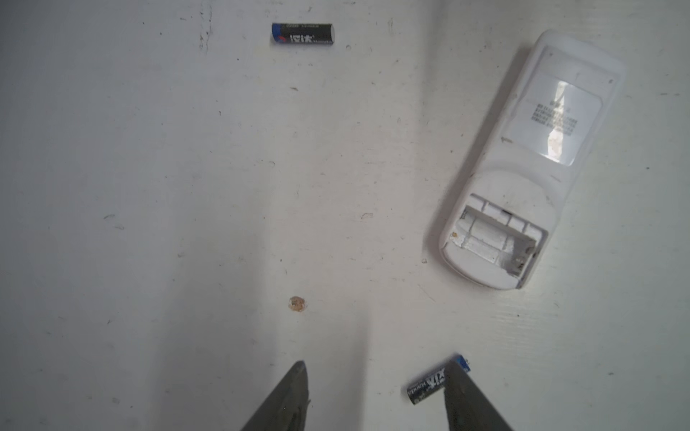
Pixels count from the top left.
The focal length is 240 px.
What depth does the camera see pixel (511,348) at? Approx. 0.156 m
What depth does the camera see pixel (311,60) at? Approx. 0.173 m
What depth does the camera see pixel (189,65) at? Approx. 0.184 m
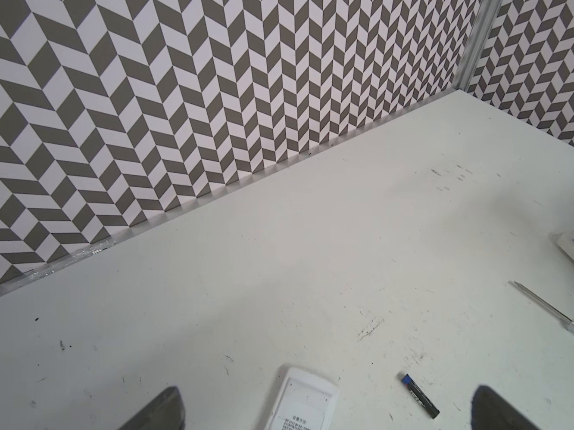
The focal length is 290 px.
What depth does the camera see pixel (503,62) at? Approx. 0.657 m
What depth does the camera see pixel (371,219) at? Approx. 0.426 m
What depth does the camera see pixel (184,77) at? Approx. 0.378 m
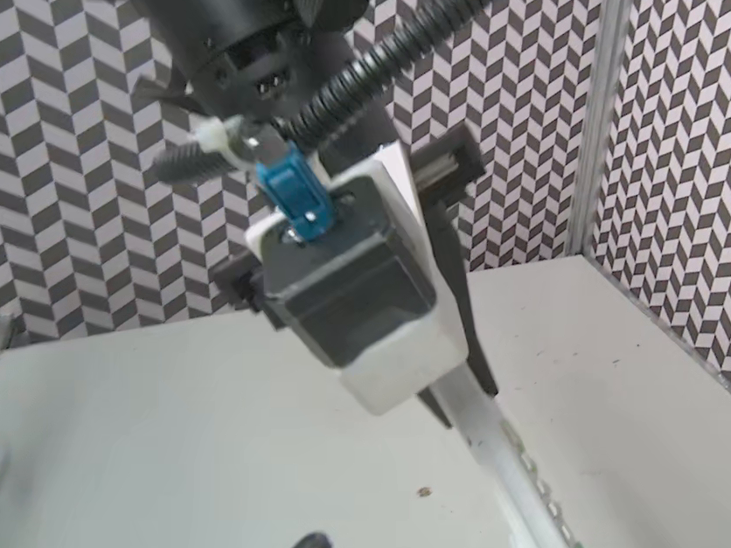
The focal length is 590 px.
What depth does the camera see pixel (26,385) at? Approx. 0.693 m
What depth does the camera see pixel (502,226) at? Approx. 0.886 m
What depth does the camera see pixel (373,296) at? Approx. 0.140 m
